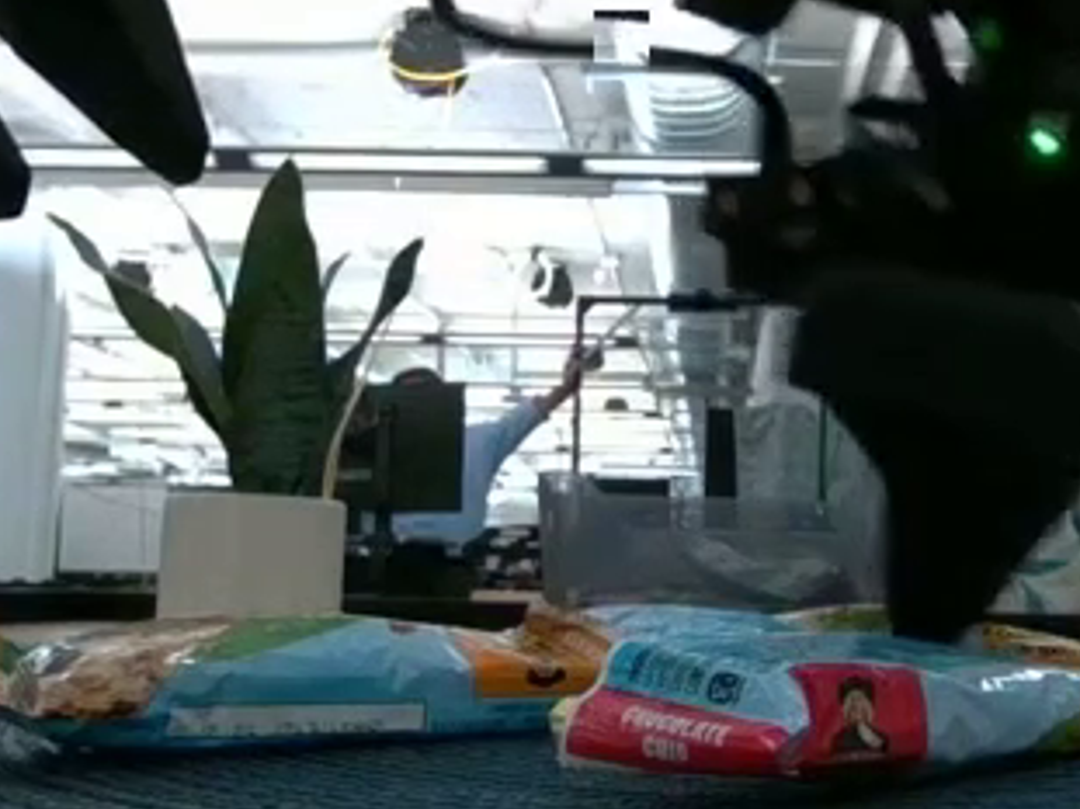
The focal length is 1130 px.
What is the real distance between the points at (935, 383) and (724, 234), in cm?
8.7
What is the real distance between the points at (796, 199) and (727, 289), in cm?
2.9
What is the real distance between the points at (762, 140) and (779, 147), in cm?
0.5
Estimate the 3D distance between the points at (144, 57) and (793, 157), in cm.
14.0
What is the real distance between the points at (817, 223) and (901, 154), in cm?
3.1
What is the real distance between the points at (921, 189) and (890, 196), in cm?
0.9
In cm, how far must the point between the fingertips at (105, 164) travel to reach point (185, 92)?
1.9
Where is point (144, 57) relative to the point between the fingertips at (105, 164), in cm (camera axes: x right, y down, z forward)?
0.3, -1.9, 0.7
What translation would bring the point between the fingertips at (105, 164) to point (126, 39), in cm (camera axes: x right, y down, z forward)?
-0.1, -2.2, 0.9
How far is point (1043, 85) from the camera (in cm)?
25.7
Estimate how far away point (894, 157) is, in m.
0.28
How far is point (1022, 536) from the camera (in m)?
0.26
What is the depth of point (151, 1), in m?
0.19
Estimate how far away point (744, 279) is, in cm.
29.4
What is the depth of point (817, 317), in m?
0.22
